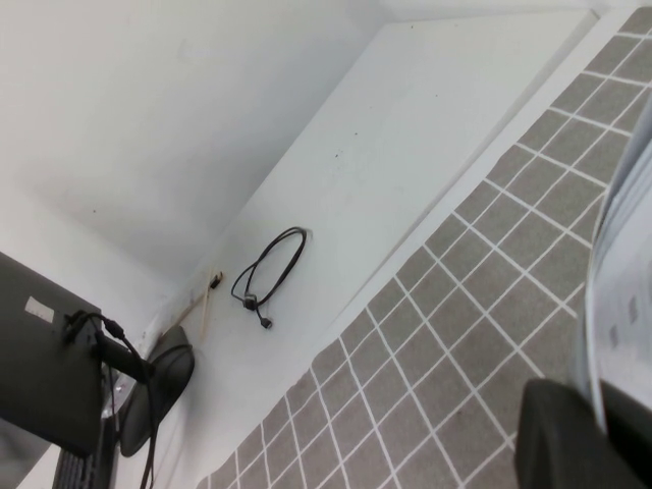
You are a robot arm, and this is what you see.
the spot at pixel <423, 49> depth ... 87.8 centimetres
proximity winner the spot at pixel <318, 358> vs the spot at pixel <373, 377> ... The spot at pixel <373, 377>
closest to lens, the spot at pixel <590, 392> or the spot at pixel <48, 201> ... The spot at pixel <590, 392>
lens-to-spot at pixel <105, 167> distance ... 136.5 centimetres
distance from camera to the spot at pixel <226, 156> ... 138.6 centimetres
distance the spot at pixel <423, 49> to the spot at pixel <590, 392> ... 83.9 centimetres
